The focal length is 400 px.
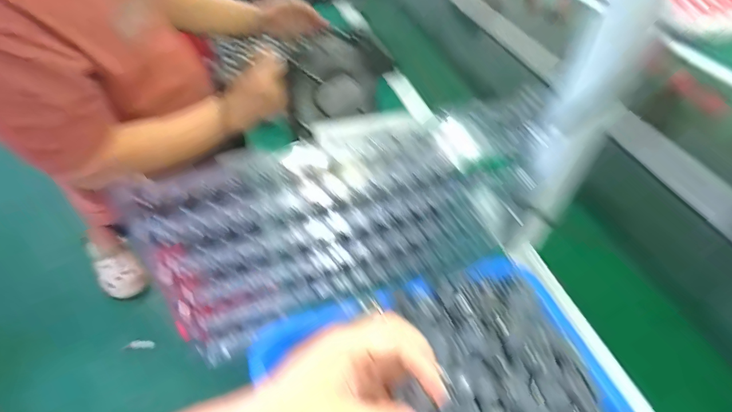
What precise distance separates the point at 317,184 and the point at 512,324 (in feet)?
0.792

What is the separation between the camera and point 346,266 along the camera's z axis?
41.5 centimetres

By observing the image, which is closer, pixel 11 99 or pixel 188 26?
pixel 11 99

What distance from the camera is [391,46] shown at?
3.743ft

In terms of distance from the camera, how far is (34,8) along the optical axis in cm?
54.1

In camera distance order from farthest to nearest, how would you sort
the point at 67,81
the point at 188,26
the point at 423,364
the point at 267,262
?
the point at 188,26
the point at 67,81
the point at 267,262
the point at 423,364

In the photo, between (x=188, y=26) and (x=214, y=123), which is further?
(x=188, y=26)

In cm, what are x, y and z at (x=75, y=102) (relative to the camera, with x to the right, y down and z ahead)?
(-38.3, -13.7, 51.9)

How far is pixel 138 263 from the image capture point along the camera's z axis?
4.326 feet

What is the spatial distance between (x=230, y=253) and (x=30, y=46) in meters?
0.419

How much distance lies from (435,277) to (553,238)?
394mm

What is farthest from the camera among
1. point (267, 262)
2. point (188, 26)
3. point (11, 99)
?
point (188, 26)

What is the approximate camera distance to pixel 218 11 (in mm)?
921

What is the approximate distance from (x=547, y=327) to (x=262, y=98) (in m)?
0.552

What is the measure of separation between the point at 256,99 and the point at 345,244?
405mm

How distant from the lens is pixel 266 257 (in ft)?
1.220

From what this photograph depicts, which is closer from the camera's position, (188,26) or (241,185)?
(241,185)

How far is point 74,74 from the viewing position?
0.534 m

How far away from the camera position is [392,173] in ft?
1.226

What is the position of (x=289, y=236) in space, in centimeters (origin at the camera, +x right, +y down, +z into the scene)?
(-7.0, 2.7, 36.6)

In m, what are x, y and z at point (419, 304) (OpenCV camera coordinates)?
(0.056, 0.103, 0.420)

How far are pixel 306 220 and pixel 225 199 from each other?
76 millimetres

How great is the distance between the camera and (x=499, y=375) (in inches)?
14.49
